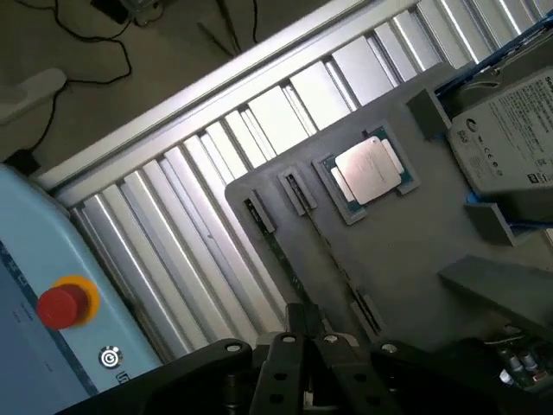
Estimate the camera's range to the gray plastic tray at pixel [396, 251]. 0.270 m
